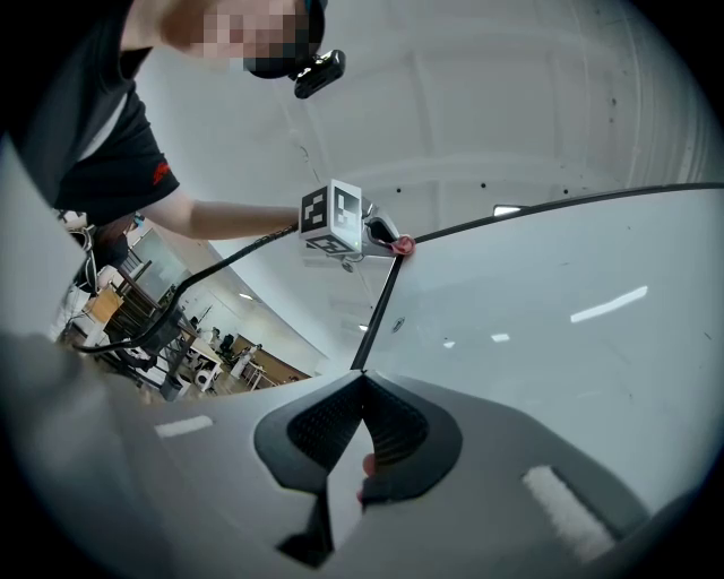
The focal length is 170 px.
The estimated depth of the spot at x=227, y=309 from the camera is 4.55 m.
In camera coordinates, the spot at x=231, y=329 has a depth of 4.66 m.
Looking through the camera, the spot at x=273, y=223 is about 0.24 m away.
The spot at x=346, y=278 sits 3.26 m from the camera.
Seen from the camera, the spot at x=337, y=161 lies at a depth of 1.85 m.
